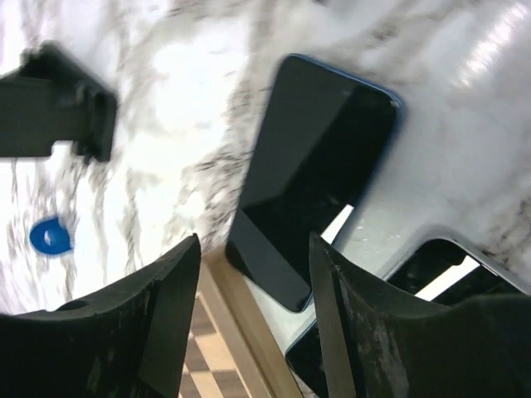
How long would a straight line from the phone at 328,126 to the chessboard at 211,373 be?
209 millimeters
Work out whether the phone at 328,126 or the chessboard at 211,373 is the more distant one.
the chessboard
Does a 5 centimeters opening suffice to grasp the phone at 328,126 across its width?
nope
